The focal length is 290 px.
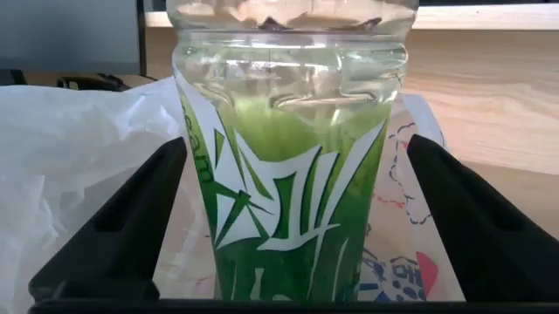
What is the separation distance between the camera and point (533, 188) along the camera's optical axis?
34.3 cm

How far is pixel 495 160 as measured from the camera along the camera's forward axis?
39.7 centimetres

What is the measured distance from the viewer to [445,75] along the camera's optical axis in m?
0.385

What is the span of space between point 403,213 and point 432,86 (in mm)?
245

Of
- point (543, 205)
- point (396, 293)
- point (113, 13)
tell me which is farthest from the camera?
point (113, 13)

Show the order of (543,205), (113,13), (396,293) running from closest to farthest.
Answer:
(396,293) → (543,205) → (113,13)

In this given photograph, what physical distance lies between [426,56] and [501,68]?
0.089 m

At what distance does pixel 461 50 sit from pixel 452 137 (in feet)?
0.392

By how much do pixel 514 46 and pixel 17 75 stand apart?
726mm

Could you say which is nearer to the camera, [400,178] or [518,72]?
[400,178]

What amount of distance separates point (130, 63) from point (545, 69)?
0.539 meters

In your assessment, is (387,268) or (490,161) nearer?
(387,268)

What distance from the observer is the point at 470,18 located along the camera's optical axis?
0.957ft

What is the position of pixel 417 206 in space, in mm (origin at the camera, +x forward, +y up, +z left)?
(221, -38, -108)

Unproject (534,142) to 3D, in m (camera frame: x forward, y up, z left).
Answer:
(0.374, 0.020, -0.337)

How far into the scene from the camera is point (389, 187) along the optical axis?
0.237 m

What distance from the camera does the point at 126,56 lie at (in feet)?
1.346

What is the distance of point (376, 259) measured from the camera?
0.754 ft

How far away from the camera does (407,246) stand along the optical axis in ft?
0.768

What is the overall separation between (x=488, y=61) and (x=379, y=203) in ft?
0.872

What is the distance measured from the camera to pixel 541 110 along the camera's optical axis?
0.359 metres

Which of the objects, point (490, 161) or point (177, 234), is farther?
point (490, 161)

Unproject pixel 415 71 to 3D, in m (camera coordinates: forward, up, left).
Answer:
(0.398, 0.121, -0.191)
